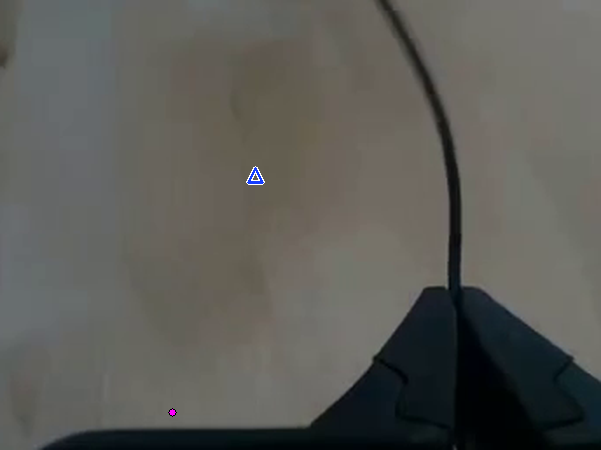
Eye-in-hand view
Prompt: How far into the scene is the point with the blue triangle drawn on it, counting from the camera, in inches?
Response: 7.6 inches

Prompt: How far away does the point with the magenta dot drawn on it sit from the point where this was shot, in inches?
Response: 6.3 inches

